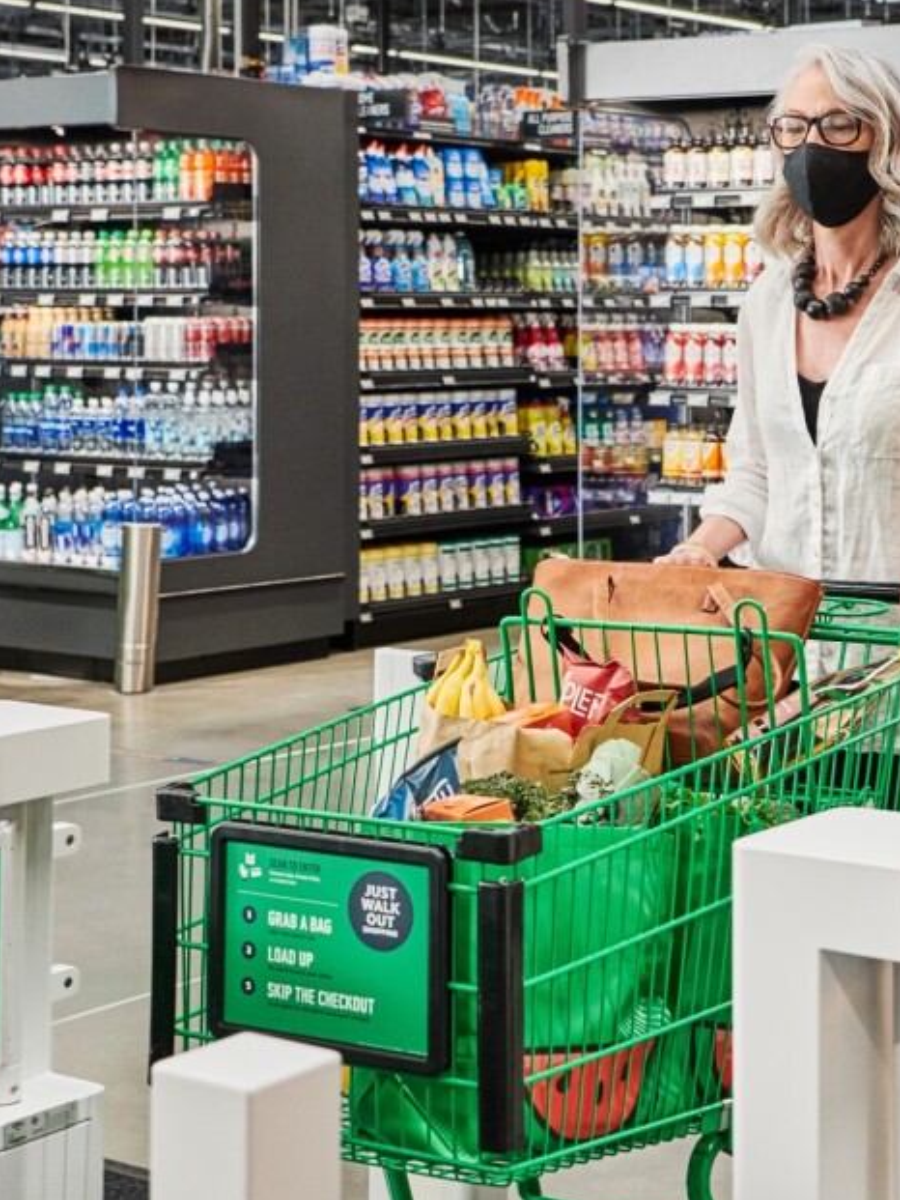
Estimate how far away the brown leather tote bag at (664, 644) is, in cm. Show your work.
Edge pixels: (517, 663), (797, 661)
True span ≈ 30.6 cm
Span in the image = sqrt((797 - 517)^2 + (663 - 661)^2) = 280 px
Focal length ≈ 2360 px
Distance from the camera = focal length * true span / span in the image = 2360 * 30.6 / 280 = 257.9 cm
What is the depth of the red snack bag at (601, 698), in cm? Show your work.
Edge pixels: (559, 694), (637, 694)
True span ≈ 8.0 cm
Span in the image = 637 - 559 = 78 px
Distance from the camera = focal length * true span / span in the image = 2360 * 8.0 / 78 = 242.1 cm
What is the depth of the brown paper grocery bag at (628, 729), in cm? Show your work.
Edge pixels: (575, 737), (668, 737)
True span ≈ 9.4 cm
Span in the image = 668 - 575 = 93 px
Distance from the camera = focal length * true span / span in the image = 2360 * 9.4 / 93 = 238.5 cm
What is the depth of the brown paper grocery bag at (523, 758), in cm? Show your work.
Edge pixels: (458, 752), (574, 758)
True span ≈ 11.2 cm
Span in the image = sqrt((574 - 458)^2 + (758 - 752)^2) = 116 px
Distance from the camera = focal length * true span / span in the image = 2360 * 11.2 / 116 = 227.9 cm
